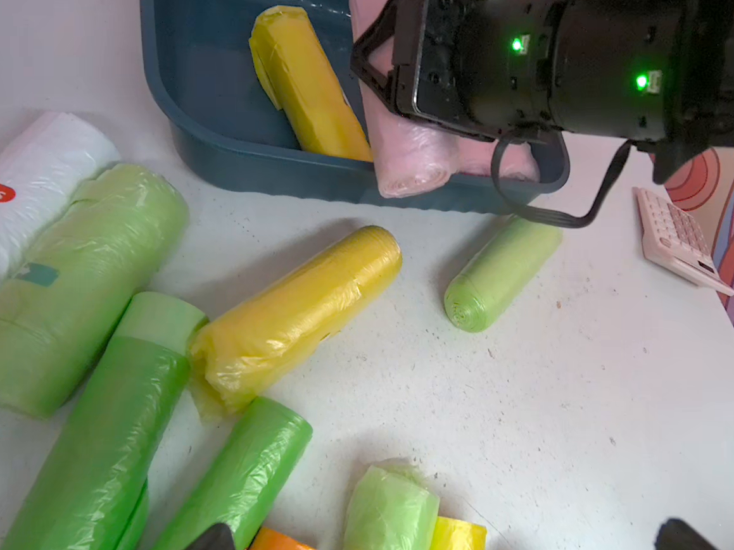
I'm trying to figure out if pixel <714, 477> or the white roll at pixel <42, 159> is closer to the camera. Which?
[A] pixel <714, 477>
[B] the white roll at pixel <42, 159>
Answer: [B] the white roll at pixel <42, 159>
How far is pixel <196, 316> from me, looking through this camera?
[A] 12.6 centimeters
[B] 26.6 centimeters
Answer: [B] 26.6 centimeters
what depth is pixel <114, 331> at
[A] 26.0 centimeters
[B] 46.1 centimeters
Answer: [A] 26.0 centimeters
